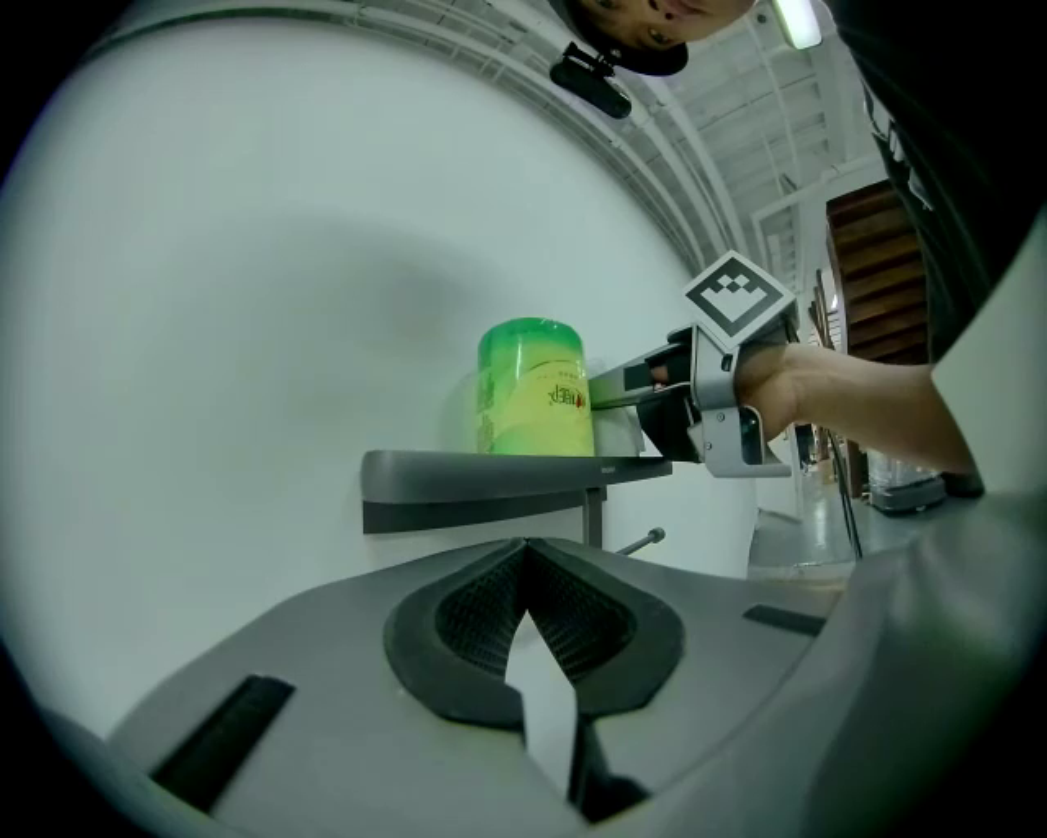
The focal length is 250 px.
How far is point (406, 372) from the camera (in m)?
0.186
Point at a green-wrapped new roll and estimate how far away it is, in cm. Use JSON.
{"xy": [532, 391], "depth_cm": 15.5}
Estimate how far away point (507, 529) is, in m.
0.213
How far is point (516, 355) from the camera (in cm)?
16.3
